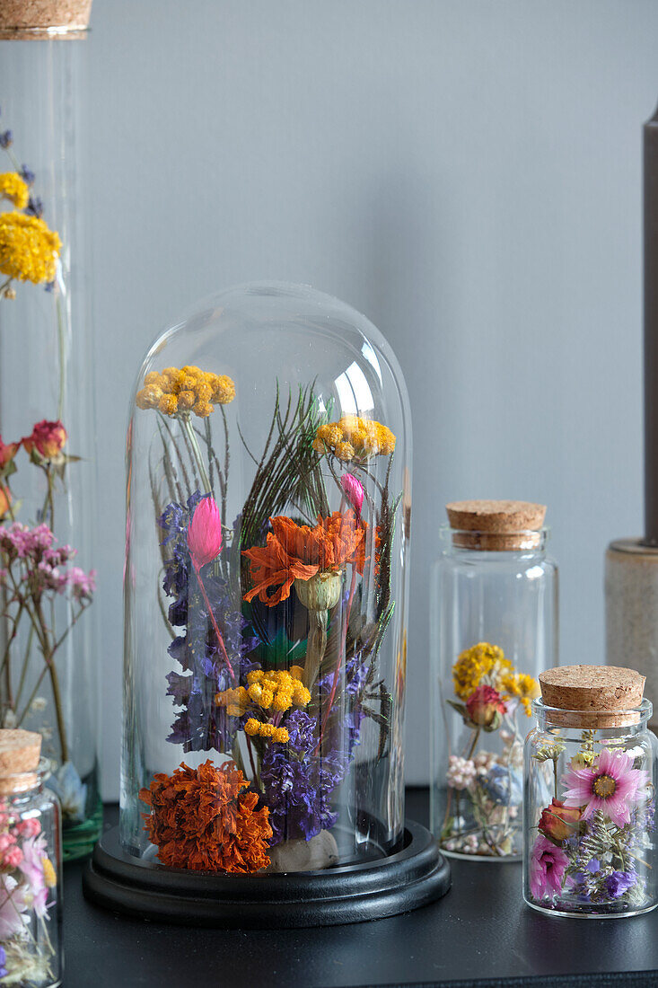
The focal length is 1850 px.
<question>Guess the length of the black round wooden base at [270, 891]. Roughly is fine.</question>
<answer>14 cm</answer>
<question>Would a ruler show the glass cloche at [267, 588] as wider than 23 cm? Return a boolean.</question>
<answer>false</answer>
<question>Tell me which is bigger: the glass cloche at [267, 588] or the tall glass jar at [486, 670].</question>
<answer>the glass cloche</answer>
